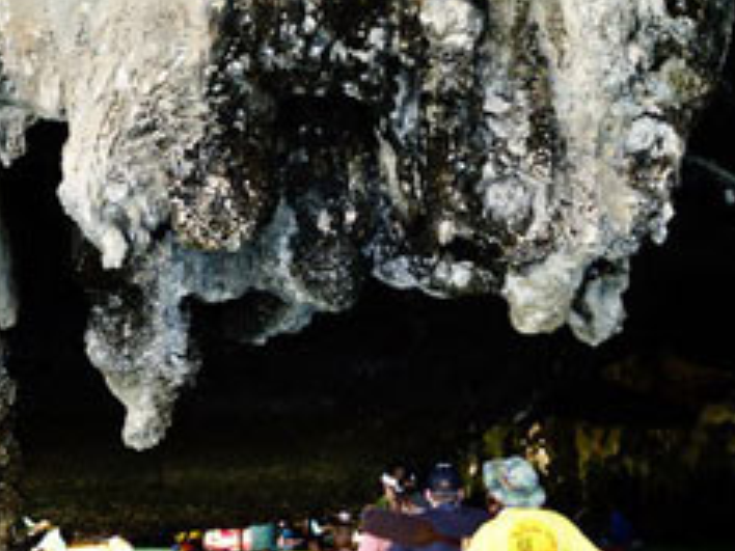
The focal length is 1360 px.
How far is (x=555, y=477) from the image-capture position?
2547 cm

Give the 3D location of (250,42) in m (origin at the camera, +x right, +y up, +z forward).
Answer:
(-0.56, 1.09, 6.53)

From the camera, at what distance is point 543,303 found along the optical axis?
698 centimetres

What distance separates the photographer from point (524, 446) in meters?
24.4

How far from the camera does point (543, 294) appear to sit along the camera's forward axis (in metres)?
6.92

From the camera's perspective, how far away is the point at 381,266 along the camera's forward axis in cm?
757

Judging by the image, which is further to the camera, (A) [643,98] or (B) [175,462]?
(B) [175,462]

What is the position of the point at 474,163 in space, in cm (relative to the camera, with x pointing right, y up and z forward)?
(48, 52, 670)

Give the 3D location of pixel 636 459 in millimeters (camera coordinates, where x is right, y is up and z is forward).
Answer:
(4467, -3139, 23980)

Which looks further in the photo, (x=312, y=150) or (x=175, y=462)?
(x=175, y=462)

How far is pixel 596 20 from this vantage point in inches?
254

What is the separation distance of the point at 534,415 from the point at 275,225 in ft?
38.4

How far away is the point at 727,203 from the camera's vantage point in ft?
33.5

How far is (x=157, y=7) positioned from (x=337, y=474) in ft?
30.3

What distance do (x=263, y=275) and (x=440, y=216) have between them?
1.29m

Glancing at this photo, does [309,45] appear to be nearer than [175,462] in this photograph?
Yes

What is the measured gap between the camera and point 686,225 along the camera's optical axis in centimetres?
1093

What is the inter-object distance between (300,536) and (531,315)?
53.7ft

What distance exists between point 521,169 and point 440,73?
58 centimetres

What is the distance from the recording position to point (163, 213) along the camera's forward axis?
6.56 metres

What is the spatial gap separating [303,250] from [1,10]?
2054mm
